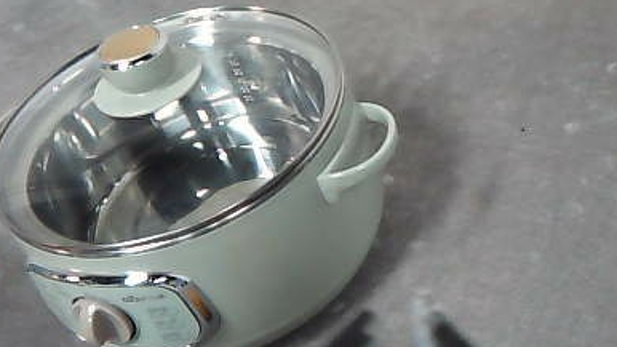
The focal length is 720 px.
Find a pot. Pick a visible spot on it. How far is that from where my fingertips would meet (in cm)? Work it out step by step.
Where the fingertips would meet: at (405, 323), depth ≈ 13.4 cm
Pot: at (186, 186), depth ≈ 57.2 cm
Forward = object depth - fingertip depth = 57.2 - 13.4 = 43.8 cm
Right of the fingertips ≈ -17.4 cm
Down from the fingertips ≈ -2.5 cm
Distance = √(forward² + right² + down²) = √(43.8² + (-17.4)² + (-2.5)²) = 47.2 cm
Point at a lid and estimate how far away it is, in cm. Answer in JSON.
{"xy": [93, 170], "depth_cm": 52.7}
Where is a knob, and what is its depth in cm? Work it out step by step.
Position in the image: (103, 323)
Edge pixels: (74, 313), (133, 336)
Apparent size = √((133 - 74)² + (336 - 313)²) = 63 px
Physical size ≈ 3.7 cm
Distance = focal length · physical size / apparent size = 720 · 3.7 / 63 = 42.3 cm
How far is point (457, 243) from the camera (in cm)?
53.4
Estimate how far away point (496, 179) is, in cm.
57.1
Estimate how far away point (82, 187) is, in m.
0.519
